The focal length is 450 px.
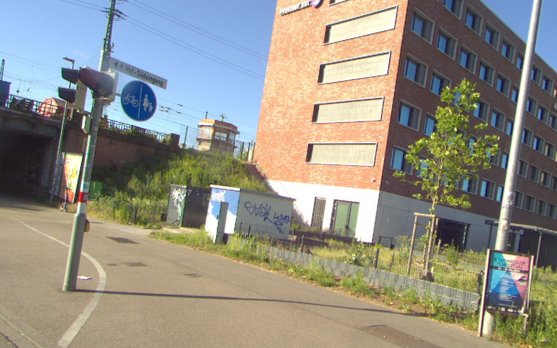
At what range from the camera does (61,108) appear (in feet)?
106

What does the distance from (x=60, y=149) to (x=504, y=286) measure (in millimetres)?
27900

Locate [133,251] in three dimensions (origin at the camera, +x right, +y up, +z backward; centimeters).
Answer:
(-356, -186, -1119)

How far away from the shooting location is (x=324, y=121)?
34.3 m

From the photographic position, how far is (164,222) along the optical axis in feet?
73.5

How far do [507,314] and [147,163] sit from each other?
31.6 m

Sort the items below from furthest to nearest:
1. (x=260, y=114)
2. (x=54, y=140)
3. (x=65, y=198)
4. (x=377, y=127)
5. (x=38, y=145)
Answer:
(x=260, y=114)
(x=38, y=145)
(x=54, y=140)
(x=377, y=127)
(x=65, y=198)

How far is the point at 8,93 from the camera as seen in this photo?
31.6 metres

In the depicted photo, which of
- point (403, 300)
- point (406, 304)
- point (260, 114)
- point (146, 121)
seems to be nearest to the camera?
point (146, 121)

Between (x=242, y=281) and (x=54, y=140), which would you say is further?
(x=54, y=140)

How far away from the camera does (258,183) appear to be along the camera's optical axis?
37.8 metres

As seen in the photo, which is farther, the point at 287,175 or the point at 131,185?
the point at 287,175

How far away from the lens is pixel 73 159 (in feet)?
89.4

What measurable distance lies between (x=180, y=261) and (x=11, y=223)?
826cm

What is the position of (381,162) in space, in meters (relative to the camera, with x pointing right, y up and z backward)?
(6.78, 0.73, -29.30)

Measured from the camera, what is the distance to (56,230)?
14.6 metres

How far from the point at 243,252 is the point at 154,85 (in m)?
5.72

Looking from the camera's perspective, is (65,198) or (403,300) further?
(65,198)

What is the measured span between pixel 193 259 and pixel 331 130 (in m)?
23.9

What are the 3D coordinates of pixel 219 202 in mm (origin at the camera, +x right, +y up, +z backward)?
(-2329, -1108, -18163)

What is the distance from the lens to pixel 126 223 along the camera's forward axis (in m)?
20.2

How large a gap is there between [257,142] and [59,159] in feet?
55.0

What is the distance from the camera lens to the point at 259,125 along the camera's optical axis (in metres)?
40.6
